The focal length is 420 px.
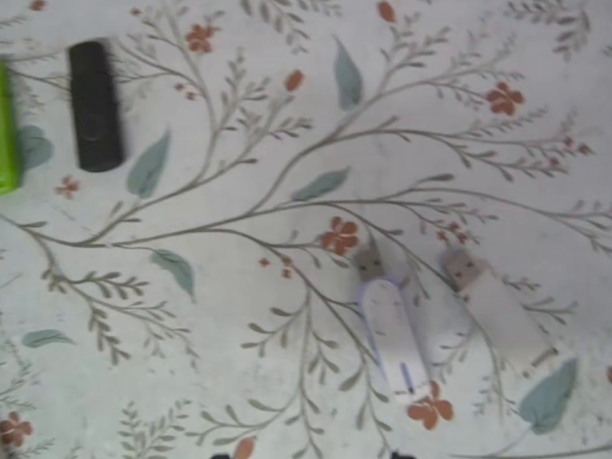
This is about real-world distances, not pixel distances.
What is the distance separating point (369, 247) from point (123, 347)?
119 mm

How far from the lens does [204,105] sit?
0.198 meters

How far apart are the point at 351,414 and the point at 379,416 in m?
0.012

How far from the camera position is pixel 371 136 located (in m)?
0.191

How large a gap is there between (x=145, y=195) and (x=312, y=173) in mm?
78

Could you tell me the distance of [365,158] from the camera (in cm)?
19.0

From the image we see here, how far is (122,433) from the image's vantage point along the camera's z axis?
7.28 inches

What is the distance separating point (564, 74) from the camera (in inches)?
7.37

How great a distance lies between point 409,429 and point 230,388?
80 mm

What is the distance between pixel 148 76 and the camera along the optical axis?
201mm

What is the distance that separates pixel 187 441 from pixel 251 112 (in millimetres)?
141

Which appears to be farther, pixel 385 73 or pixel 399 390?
pixel 385 73

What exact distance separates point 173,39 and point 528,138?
16.8cm

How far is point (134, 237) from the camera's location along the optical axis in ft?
0.635

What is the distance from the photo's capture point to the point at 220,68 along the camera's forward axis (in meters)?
0.199

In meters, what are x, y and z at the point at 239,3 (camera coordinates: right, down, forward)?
(-0.031, -0.099, 0.201)

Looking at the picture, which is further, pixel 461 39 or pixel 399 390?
pixel 461 39

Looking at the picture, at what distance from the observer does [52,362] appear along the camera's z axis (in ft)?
0.624

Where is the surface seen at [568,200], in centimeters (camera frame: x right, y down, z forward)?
(11.5, -1.2, 18.2)

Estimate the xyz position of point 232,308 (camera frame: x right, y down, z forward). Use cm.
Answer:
(-3.3, 3.3, 18.7)

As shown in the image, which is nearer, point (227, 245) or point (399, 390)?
point (399, 390)
